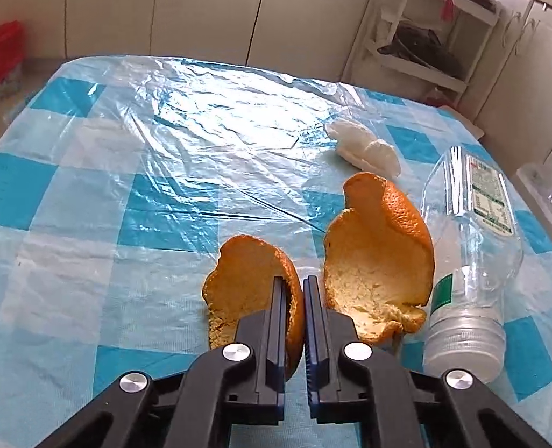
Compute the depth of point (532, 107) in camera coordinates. 0.672 m
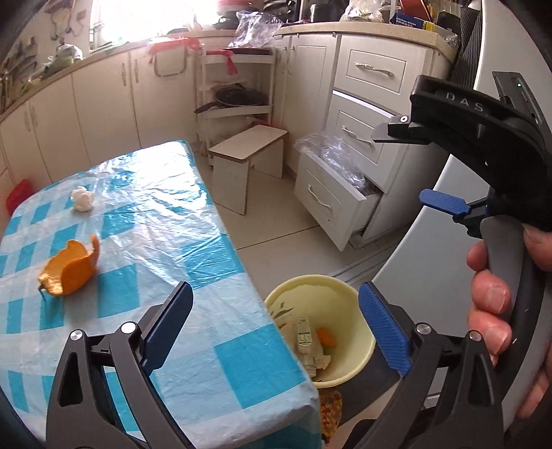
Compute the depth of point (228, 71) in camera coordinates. 0.724 m
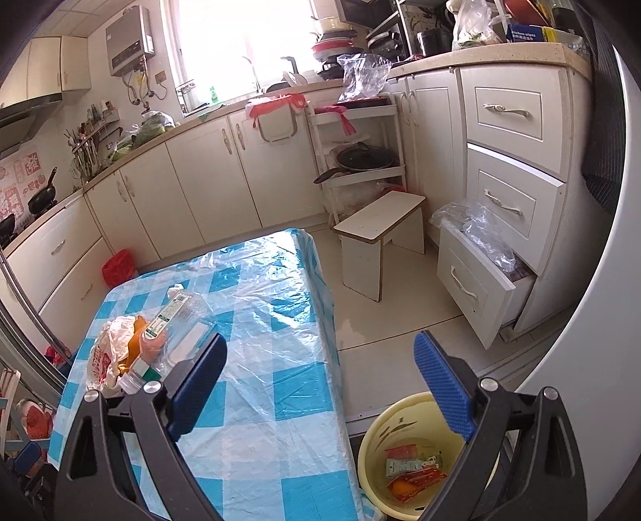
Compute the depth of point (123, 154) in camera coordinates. 0.942 m
